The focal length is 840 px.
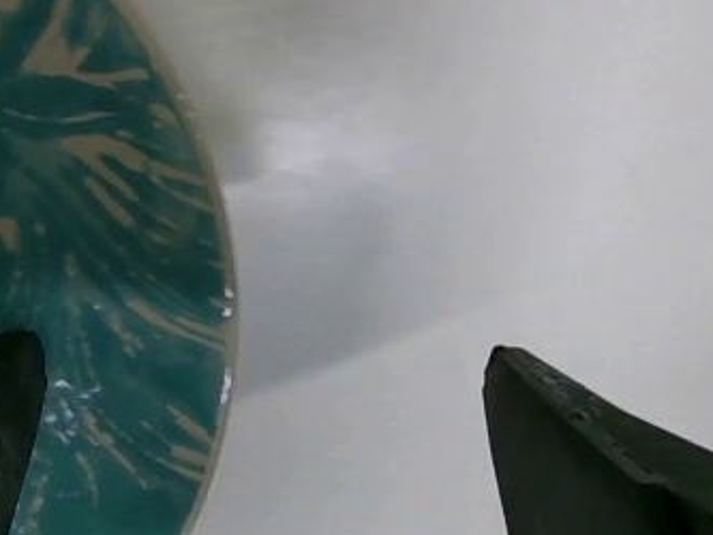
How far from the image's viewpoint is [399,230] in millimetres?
199

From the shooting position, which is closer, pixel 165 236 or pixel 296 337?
pixel 165 236

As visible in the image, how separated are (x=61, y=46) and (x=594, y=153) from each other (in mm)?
146

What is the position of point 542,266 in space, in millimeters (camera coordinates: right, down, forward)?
(50, 0, 233)

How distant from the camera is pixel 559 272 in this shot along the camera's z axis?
23.9cm

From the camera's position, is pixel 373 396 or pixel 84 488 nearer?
pixel 84 488

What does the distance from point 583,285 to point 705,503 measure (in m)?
0.17

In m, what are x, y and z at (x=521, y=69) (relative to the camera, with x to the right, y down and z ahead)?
(0.038, -0.046, 0.196)

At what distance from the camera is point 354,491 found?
0.24 m

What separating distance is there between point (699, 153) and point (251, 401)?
0.480 feet

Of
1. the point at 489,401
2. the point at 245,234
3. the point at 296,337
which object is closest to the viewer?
the point at 489,401

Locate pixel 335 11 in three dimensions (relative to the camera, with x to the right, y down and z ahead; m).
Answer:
(-0.004, -0.050, 0.164)

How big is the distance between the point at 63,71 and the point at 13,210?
0.02 metres

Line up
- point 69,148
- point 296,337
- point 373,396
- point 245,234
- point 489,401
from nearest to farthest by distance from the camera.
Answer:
point 69,148 < point 489,401 < point 245,234 < point 296,337 < point 373,396

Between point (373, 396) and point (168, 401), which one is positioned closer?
point (168, 401)

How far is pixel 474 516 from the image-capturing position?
10.82 inches

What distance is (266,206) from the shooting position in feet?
0.58

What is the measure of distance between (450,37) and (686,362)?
17.0 centimetres

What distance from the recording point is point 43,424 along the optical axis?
14.8cm

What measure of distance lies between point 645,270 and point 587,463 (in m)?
0.17

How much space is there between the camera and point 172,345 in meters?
0.15

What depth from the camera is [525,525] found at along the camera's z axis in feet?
0.41

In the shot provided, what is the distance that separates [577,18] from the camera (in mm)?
198
